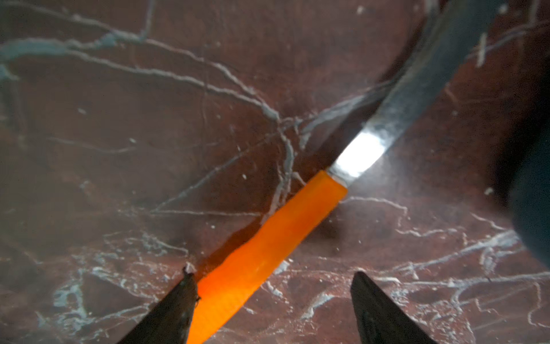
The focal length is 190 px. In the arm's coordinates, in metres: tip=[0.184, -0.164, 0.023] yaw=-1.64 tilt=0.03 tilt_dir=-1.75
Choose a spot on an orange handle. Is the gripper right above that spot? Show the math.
Orange handle: pixel (230, 284)
Where the gripper would land: (274, 258)
Gap right in the image ≈ -0.020 m
Gap up in the image ≈ 0.005 m (as if seen from straight overhead; perspective puts the point's pixel below the landing spot)
Image right, in the arm's axes = (cos(yaw), sin(yaw)) = (cos(-1.64), sin(-1.64)) = (-0.069, -0.998)
Image up, in the arm's axes = (-sin(yaw), cos(yaw)) = (0.998, -0.069)
Move = gap right × image right + gap up × image up = -0.020 × (-0.069, -0.998) + 0.005 × (0.998, -0.069) = (0.006, 0.020) m
New position = tip + move = (0.184, -0.164) + (0.006, 0.020) = (0.190, -0.144) m
Length of the move = √(0.006² + 0.020²) = 0.021 m
Lined up (within 0.02 m)? 0.021 ≥ 0.02, so no
